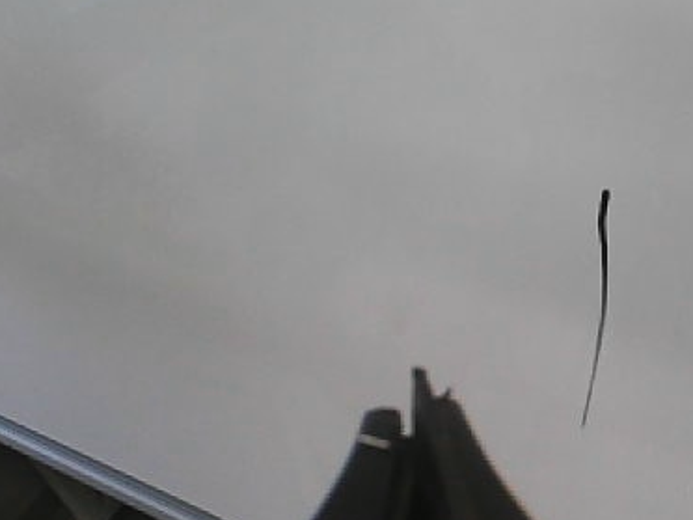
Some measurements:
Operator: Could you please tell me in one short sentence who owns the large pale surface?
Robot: I can't tell from the photo who owns it.
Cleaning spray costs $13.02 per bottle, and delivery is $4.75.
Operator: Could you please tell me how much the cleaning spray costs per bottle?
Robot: $13.02 per bottle
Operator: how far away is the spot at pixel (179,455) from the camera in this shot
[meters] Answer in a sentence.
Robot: Along the camera's viewing axis, the spot at pixel (179,455) is 0.505 m out.
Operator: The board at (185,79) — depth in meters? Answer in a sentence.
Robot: The range from the camera to the board at (185,79) is 0.445 m.
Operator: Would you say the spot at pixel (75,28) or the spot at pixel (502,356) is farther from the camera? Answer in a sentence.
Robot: Between the spot at pixel (75,28) and the spot at pixel (502,356), the greater distance from the camera belongs to the spot at pixel (75,28).
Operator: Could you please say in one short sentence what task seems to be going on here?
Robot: The robot or gripper seems to be drawing on or wiping a whiteboard.
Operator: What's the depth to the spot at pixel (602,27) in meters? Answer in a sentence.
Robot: Relative to the camera, the spot at pixel (602,27) sits at a depth of 0.331 m.
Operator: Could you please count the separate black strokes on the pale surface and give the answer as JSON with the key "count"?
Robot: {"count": 1}
